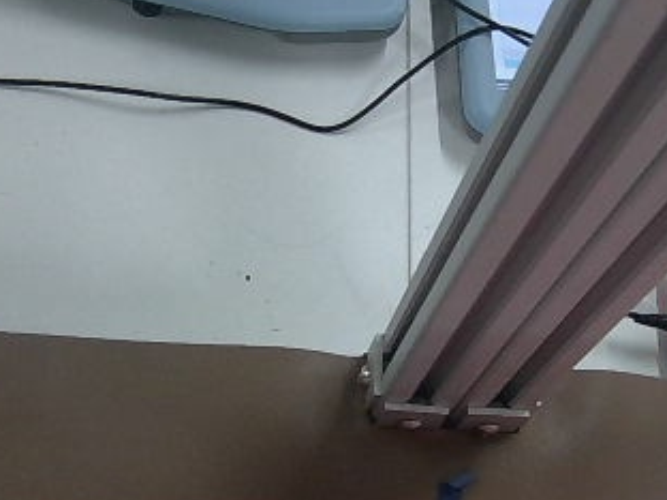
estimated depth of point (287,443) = 0.396m
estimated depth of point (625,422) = 0.422m
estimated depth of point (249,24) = 0.601m
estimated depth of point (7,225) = 0.542m
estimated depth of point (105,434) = 0.388m
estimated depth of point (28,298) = 0.526m
